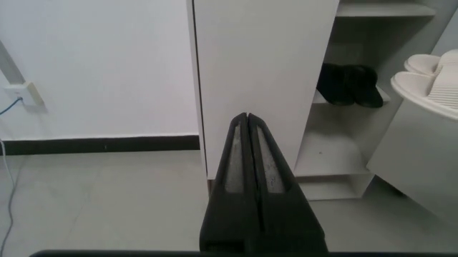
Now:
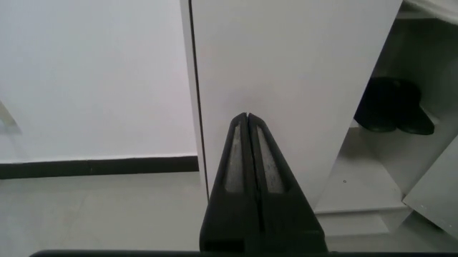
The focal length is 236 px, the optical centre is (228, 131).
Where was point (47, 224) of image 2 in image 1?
[69, 190]
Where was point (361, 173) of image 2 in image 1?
[334, 146]
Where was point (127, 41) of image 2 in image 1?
[141, 33]
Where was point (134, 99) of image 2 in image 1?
[145, 83]
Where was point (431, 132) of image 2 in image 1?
[381, 105]
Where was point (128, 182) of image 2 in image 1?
[137, 157]
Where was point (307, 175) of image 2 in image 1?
[284, 138]
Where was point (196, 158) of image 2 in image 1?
[197, 138]
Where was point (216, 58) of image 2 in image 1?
[213, 41]
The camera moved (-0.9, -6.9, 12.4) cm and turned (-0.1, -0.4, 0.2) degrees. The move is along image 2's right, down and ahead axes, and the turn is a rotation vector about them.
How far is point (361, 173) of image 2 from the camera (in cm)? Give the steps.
Same point in image 1: (334, 146)
Lens distortion: small
Without the rotation = (334, 146) rotated by (0.1, 0.4, -0.2) degrees = (336, 145)
Disparity in y = 145 - 173 = -28 px
Pixels from centre = 145 - 131 = 14 px
Depth = (focal length * move down - pixels from centre * move ahead) / disparity = (236 * (-6.9) - 14 * 12.4) / (-28) = (-1628.4 - 173.6) / (-28) = -1802 / (-28) = 64.4 cm
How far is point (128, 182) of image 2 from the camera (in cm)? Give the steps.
Same point in image 1: (137, 157)
Lens distortion: small
Without the rotation = (137, 157) rotated by (0.1, 0.4, -0.2) degrees = (139, 157)
Disparity in y = 157 - 182 = -25 px
Pixels from centre = 157 - 131 = 26 px
Depth = (focal length * move down - pixels from centre * move ahead) / disparity = (236 * (-6.9) - 26 * 12.4) / (-25) = (-1628.4 - 322.4) / (-25) = -1950.8 / (-25) = 78.0 cm
